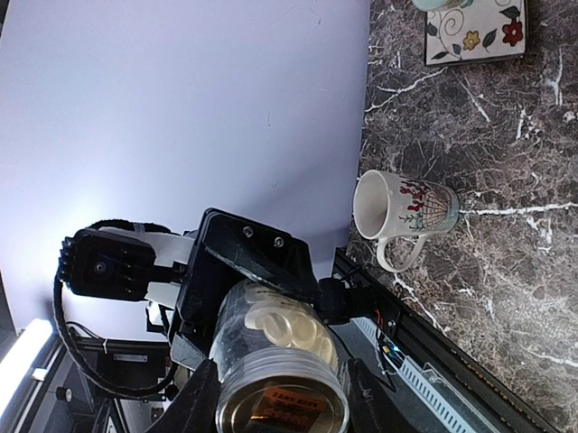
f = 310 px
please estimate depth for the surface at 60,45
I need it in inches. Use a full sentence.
From the lens, the surface at 60,45 is about 20.4 inches away.
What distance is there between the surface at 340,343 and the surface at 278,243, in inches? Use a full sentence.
The actual distance between the surface at 340,343 and the surface at 278,243 is close to 25.6 inches.
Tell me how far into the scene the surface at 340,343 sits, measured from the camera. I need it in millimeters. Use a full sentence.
The estimated depth of the surface at 340,343 from the camera is 737 millimeters.
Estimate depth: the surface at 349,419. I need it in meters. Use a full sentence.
The camera sees the surface at 349,419 at a depth of 0.082 meters.
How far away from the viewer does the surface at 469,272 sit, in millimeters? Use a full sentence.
Along the camera's viewing axis, the surface at 469,272 is 374 millimeters out.
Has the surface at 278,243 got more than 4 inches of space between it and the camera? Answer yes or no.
yes
